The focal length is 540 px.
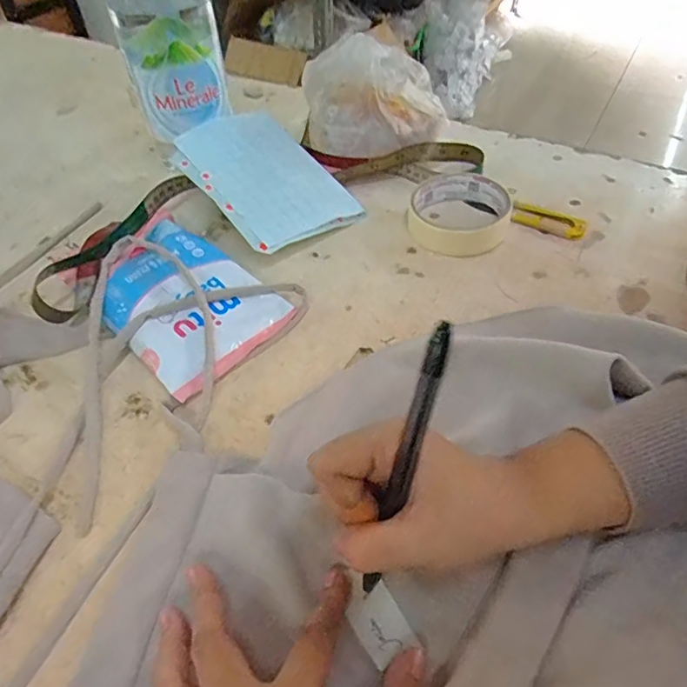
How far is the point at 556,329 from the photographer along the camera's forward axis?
1.253 feet

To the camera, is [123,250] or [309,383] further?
[123,250]

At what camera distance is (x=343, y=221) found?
0.469 meters

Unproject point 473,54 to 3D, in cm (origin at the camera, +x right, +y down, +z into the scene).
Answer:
(48.0, -106.7, 198.9)

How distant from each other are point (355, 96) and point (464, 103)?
1.753 metres

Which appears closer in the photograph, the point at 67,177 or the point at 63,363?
the point at 63,363

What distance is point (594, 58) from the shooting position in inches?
82.46

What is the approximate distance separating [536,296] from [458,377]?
10.7cm

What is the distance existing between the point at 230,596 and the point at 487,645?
0.416ft

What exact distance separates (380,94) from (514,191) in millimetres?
151

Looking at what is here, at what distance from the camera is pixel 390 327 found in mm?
396

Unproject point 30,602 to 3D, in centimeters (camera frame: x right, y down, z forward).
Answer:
(-15.9, 13.2, 27.5)

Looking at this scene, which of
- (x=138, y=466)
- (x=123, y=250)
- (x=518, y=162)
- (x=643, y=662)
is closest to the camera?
(x=643, y=662)

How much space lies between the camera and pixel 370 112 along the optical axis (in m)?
0.482

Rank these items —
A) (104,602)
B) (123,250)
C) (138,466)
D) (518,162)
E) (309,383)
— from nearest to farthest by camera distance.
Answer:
(104,602) → (138,466) → (309,383) → (123,250) → (518,162)

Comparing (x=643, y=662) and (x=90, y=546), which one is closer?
(x=643, y=662)

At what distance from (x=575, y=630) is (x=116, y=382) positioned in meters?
0.305

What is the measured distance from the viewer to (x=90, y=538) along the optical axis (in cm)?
29.8

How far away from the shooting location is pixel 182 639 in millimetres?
246

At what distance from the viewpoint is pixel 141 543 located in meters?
0.294

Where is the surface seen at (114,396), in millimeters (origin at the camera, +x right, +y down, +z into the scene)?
(-153, 36, 360)

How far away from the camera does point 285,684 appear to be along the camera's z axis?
211mm

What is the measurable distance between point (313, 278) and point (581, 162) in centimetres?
29.7
